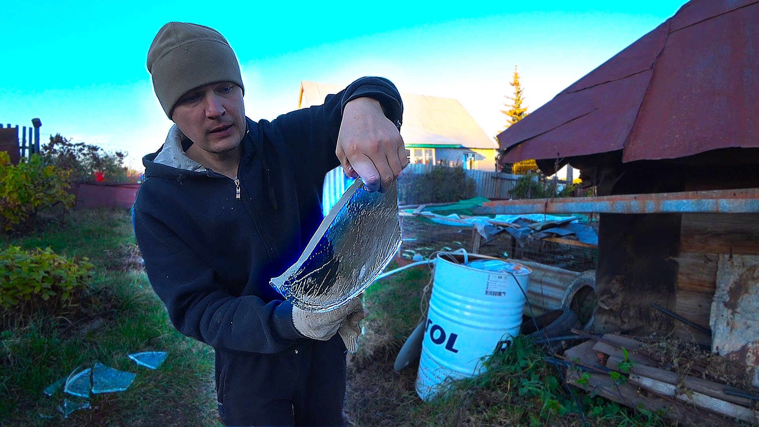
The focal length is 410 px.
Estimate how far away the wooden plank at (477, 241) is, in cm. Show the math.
Edge pixels: (476, 229), (474, 253)
Actual size ~ 32.6 cm
Size in pixels = sqrt((476 - 474)**2 + (253 - 229)**2) = 24 px
Distance from the camera = focal length * actual size / size in pixels = 410 * 32.6 / 24 = 556.9 cm
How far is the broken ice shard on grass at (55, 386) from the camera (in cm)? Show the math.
Edge pixels: (43, 392), (68, 376)
Actual size ~ 21.5 cm
Size in pixels = sqrt((68 - 43)**2 + (392 - 376)**2) = 30 px
Distance from the camera = focal length * actual size / size in pixels = 410 * 21.5 / 30 = 293.8 cm
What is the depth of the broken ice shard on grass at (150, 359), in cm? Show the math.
Edge pixels: (128, 356), (167, 356)
Actual size ~ 33.4 cm
Size in pixels = 167 - 128 = 39 px
Distance from the camera = focal length * actual size / size in pixels = 410 * 33.4 / 39 = 351.1 cm
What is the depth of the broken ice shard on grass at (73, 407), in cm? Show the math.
Edge pixels: (60, 413), (88, 402)
Actual size ~ 20.7 cm
Size in pixels = sqrt((88 - 60)**2 + (413 - 402)**2) = 30 px
Distance from the camera = focal length * actual size / size in pixels = 410 * 20.7 / 30 = 282.9 cm
